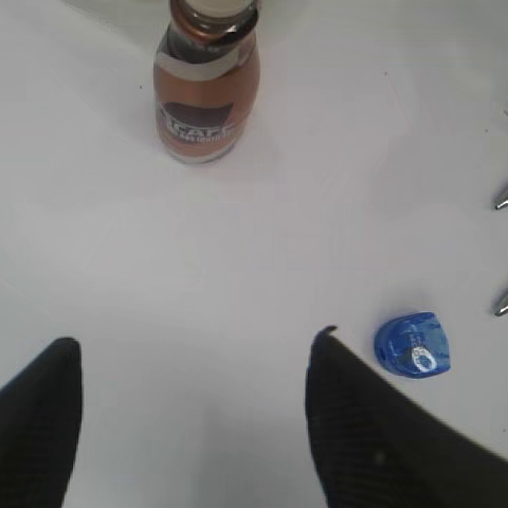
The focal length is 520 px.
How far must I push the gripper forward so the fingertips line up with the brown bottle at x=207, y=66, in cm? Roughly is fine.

15 cm

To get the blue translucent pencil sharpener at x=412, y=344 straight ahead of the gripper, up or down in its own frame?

down

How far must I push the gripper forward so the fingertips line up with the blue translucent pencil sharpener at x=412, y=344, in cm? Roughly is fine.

17 cm

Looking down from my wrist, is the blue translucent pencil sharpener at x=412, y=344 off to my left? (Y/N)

N

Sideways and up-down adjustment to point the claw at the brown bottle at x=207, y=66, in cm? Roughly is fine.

right: 1 cm, then up: 6 cm

